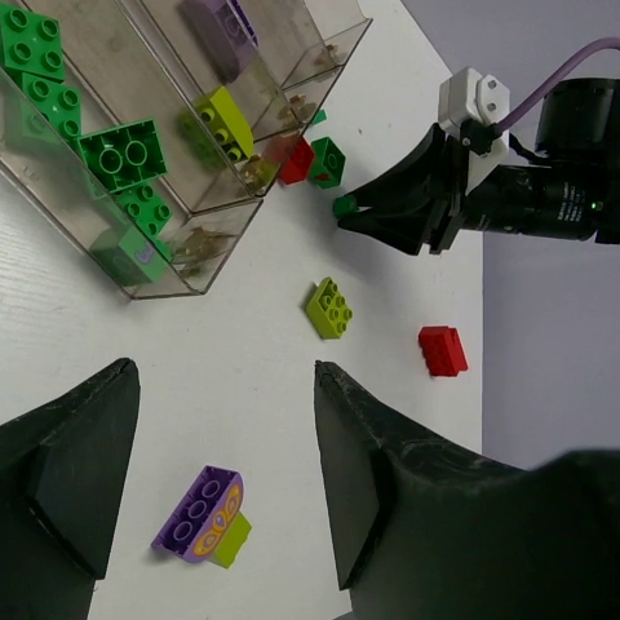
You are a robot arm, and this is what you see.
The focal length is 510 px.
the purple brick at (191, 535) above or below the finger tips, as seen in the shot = Below
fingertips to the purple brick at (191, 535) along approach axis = 1 cm
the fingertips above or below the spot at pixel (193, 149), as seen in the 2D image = Below
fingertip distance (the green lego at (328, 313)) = 30 cm
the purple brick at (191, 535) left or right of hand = Left
